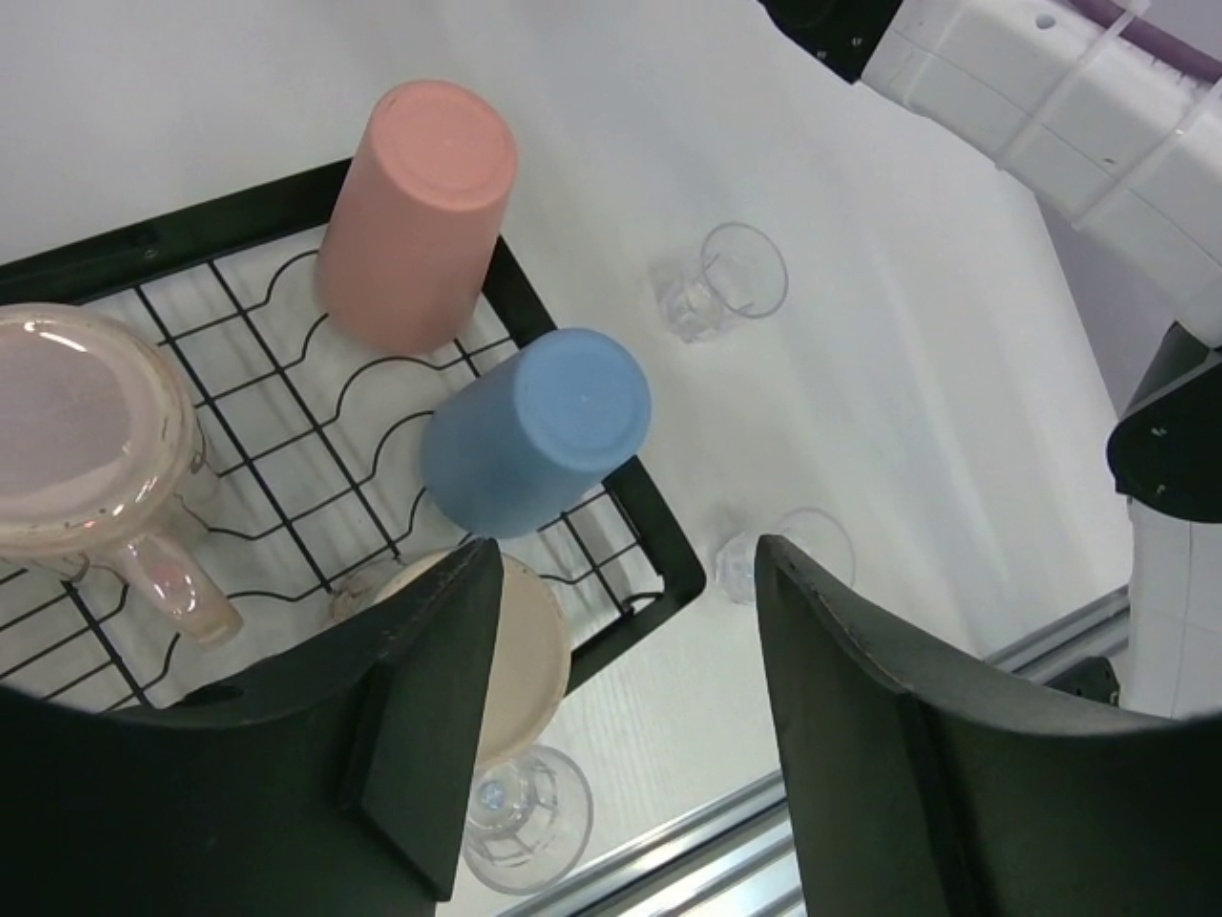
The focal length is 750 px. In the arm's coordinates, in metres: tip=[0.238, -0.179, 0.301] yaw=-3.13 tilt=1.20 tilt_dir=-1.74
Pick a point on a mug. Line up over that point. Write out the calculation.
Mug: pixel (107, 476)
Spot straight below the gripper: (405, 634)
Error right in the image ≈ -0.119 m
Error up in the image ≈ 0.038 m
Image right, in the arm's axes = (cos(yaw), sin(yaw)) = (cos(-3.13), sin(-3.13)) = (-1.000, -0.012)
Image up, in the arm's axes = (-sin(yaw), cos(yaw)) = (0.012, -1.000)
Move = error right × image right + error up × image up = -0.119 × (-1.000, -0.012) + 0.038 × (0.012, -1.000) = (0.119, -0.037) m
Goal = tip + move = (0.238, -0.179) + (0.119, -0.037) = (0.357, -0.216) m
Distance to move = √(0.119² + (-0.037)²) = 0.125 m
Lined up already (within 0.02 m)? 0.125 ≥ 0.02, so no
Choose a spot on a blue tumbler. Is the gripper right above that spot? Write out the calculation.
Blue tumbler: pixel (537, 430)
Spot straight below the gripper: (405, 634)
Error right in the image ≈ 0.021 m
Error up in the image ≈ 0.070 m
Image right, in the arm's axes = (cos(yaw), sin(yaw)) = (cos(-3.13), sin(-3.13)) = (-1.000, -0.012)
Image up, in the arm's axes = (-sin(yaw), cos(yaw)) = (0.012, -1.000)
Move = error right × image right + error up × image up = 0.021 × (-1.000, -0.012) + 0.070 × (0.012, -1.000) = (-0.020, -0.070) m
Goal = tip + move = (0.238, -0.179) + (-0.020, -0.070) = (0.218, -0.249) m
Distance to move = √((-0.020)² + (-0.070)²) = 0.073 m
Lined up (within 0.02 m)? 0.073 ≥ 0.02, so no
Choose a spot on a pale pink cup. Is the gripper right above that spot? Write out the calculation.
Pale pink cup: pixel (405, 256)
Spot straight below the gripper: (405, 634)
Error right in the image ≈ -0.031 m
Error up in the image ≈ 0.153 m
Image right, in the arm's axes = (cos(yaw), sin(yaw)) = (cos(-3.13), sin(-3.13)) = (-1.000, -0.012)
Image up, in the arm's axes = (-sin(yaw), cos(yaw)) = (0.012, -1.000)
Move = error right × image right + error up × image up = -0.031 × (-1.000, -0.012) + 0.153 × (0.012, -1.000) = (0.033, -0.153) m
Goal = tip + move = (0.238, -0.179) + (0.033, -0.153) = (0.271, -0.332) m
Distance to move = √(0.033² + (-0.153)²) = 0.157 m
Lined up (within 0.02 m)? 0.157 ≥ 0.02, so no
